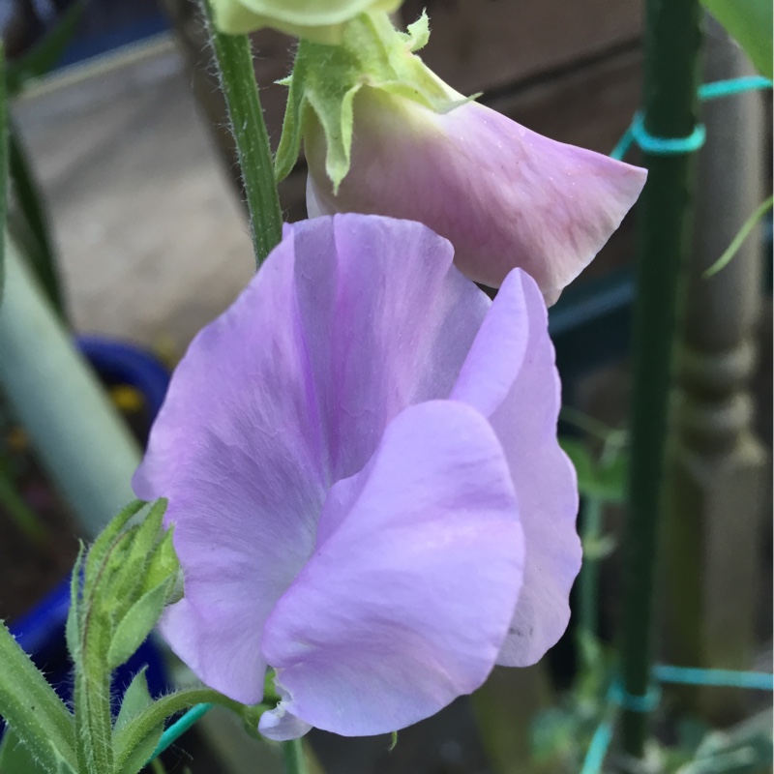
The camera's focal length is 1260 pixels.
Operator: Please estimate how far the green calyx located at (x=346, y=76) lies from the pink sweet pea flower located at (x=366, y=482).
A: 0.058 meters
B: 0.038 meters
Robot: B
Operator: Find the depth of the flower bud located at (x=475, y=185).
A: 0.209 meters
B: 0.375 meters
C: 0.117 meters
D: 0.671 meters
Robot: C
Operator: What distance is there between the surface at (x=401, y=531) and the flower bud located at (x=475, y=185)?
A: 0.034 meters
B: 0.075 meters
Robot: A
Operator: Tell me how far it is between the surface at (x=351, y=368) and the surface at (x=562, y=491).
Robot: 0.024 meters.
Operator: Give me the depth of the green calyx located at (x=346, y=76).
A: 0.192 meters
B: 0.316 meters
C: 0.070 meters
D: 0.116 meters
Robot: D
